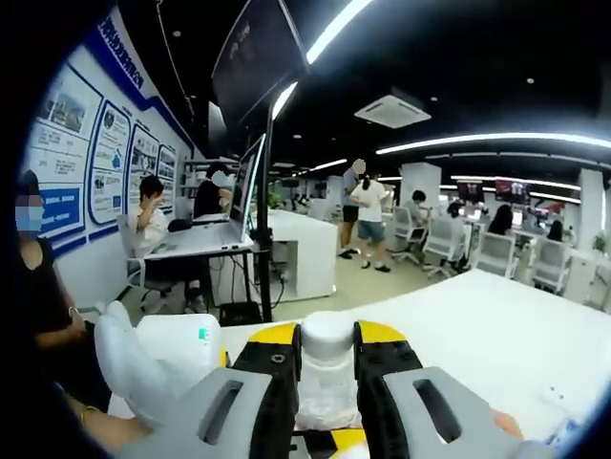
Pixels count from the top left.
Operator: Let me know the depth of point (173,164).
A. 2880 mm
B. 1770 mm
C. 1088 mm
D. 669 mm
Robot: A
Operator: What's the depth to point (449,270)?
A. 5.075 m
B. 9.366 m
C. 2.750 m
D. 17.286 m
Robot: C
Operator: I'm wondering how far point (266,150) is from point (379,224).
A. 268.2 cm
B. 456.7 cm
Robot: A
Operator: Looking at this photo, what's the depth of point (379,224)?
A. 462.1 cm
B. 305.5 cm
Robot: B
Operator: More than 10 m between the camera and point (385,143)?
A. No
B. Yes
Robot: A
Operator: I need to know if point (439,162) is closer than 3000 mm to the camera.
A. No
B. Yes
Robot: A
